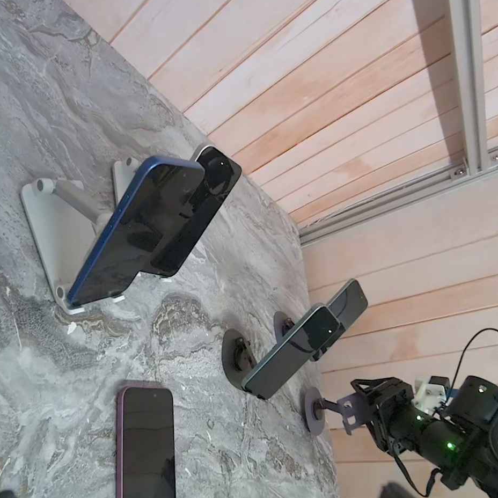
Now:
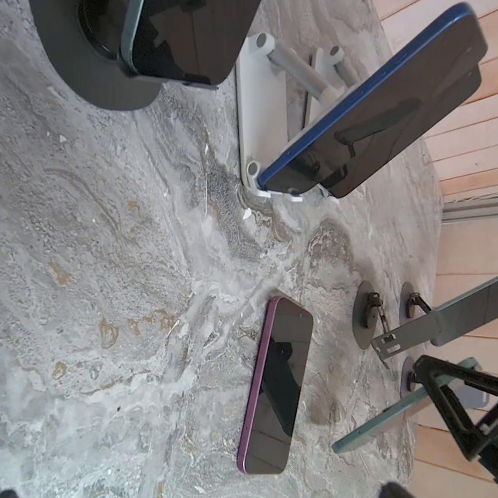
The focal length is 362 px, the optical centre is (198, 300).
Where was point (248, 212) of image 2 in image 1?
[72, 326]
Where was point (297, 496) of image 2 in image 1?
out of view
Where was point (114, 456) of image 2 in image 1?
out of view
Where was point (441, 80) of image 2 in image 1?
[181, 194]
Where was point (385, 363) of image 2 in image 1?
[269, 394]
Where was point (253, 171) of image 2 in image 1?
[61, 294]
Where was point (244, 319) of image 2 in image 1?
[92, 422]
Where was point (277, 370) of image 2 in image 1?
[141, 454]
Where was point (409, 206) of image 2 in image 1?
[261, 247]
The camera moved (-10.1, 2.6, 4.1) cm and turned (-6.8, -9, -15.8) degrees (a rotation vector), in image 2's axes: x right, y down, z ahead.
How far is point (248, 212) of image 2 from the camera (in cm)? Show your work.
Same point in image 1: (72, 326)
Lens distortion: small, but non-square pixels can throw off triangulation
Estimated depth ≈ 30.4 cm
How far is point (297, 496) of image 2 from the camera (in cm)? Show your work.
Same point in image 1: out of view, so can't triangulate
Estimated depth ≈ 37.6 cm
